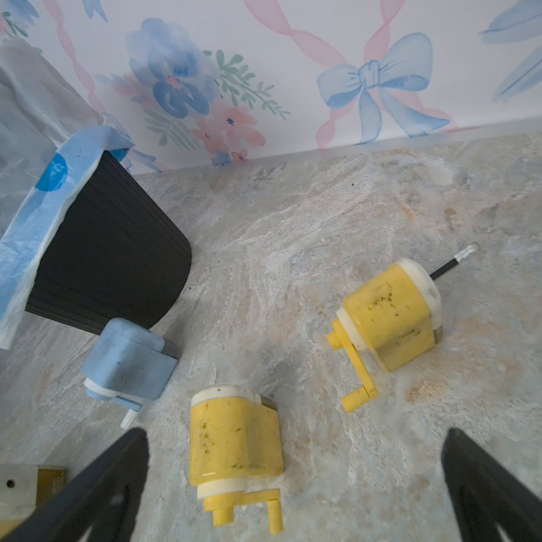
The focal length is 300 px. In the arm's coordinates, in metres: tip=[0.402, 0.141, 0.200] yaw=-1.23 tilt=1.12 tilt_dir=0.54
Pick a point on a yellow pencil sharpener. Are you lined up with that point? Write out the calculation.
Yellow pencil sharpener: at (235, 448)
Where the gripper would land if lowered straight down: (392, 481)
Error right in the picture ≈ -0.096 m
Error up in the picture ≈ 0.015 m
Picture right, in the arm's axes = (cos(yaw), sin(yaw)) = (cos(-1.23), sin(-1.23)) = (0.334, -0.942)
Picture up, in the arm's axes = (-sin(yaw), cos(yaw)) = (0.942, 0.334)
Move = error right * picture right + error up * picture up = -0.096 * (0.334, -0.942) + 0.015 * (0.942, 0.334) = (-0.018, 0.095) m
New position = tip + move = (0.402, 0.141) + (-0.018, 0.095) = (0.384, 0.236) m
Distance to move = sqrt((-0.018)^2 + 0.095^2) = 0.097 m
Lined up (within 0.02 m)? 0.097 >= 0.02, so no
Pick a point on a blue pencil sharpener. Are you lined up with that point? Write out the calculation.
Blue pencil sharpener: at (130, 362)
Where the gripper would land if lowered straight down: (392, 481)
Error right in the picture ≈ -0.245 m
Error up in the picture ≈ 0.097 m
Picture right, in the arm's axes = (cos(yaw), sin(yaw)) = (cos(-1.23), sin(-1.23)) = (0.334, -0.942)
Picture up, in the arm's axes = (-sin(yaw), cos(yaw)) = (0.942, 0.334)
Move = error right * picture right + error up * picture up = -0.245 * (0.334, -0.942) + 0.097 * (0.942, 0.334) = (0.010, 0.263) m
New position = tip + move = (0.402, 0.141) + (0.010, 0.263) = (0.412, 0.404) m
Distance to move = sqrt(0.010^2 + 0.263^2) = 0.263 m
Lined up (within 0.02 m)? 0.263 >= 0.02, so no
